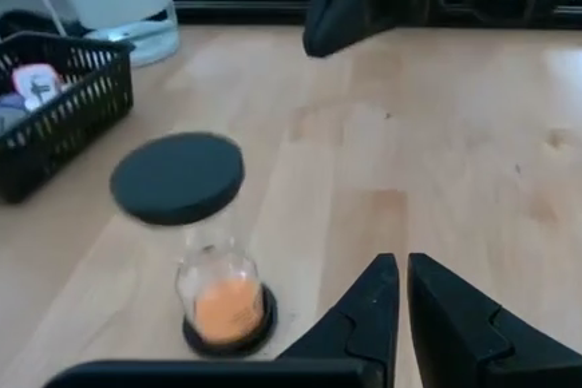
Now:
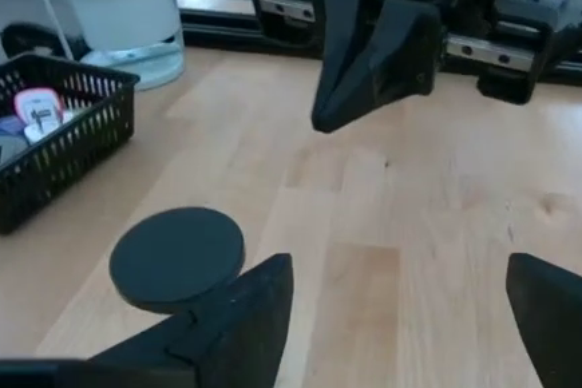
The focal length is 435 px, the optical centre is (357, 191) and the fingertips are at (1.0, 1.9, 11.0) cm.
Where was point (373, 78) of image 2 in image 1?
[364, 0]
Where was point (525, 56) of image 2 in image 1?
out of view
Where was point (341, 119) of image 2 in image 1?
[335, 43]
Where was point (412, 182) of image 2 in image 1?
[414, 130]
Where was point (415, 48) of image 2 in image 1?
out of view
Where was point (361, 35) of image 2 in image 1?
out of view
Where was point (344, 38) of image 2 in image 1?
out of view
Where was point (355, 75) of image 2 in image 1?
out of view
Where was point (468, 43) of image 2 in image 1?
out of view
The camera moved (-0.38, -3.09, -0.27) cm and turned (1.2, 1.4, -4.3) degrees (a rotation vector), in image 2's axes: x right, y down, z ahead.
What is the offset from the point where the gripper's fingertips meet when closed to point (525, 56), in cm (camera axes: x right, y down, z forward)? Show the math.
In image 1: out of view, so can't triangulate
Estimated depth ≈ 22.3 cm
Right of the camera = (x - centre x) × depth / focal length = (525 - 357) × 22.3 / 435 = 8.6 cm
Down from the camera = (y - centre y) × depth / focal length = (56 - 191) × 22.3 / 435 = -6.9 cm
From the fingertips = (right, down, depth) - fingertips = (8.6, -6.9, 22.3) - (1.0, 1.9, 11.0) = (7.6, -8.8, 11.3) cm
Between the fingers? no
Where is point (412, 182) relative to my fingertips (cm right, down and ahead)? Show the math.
In image 1: (414, 130)
Lens distortion: small
Corrected for the turn = (414, 130) rotated by (-1.2, -1.4, 4.3) degrees = (407, 143)
Disparity in y = 143 - 182 = -39 px
Pixels from centre = 143 - 191 = -48 px
Depth = (focal length × move down - pixels from centre × move ahead) / disparity = (435 × (-3.09) - (-48) × (-0.27)) / (-39) = (-1344.15 - 12.96) / (-39) = -1357.11 / (-39) = 34.8 cm
Right of the camera = (x - centre x) × depth / focal length = (412 - 357) × 34.8 / 435 = 4.4 cm
Down from the camera = (y - centre y) × depth / focal length = (182 - 191) × 34.8 / 435 = -0.7 cm
From the fingertips = (right, down, depth) - fingertips = (4.4, -0.7, 34.8) - (1.0, 1.9, 11.0) = (3.4, -2.6, 23.8) cm
Between the fingers? no
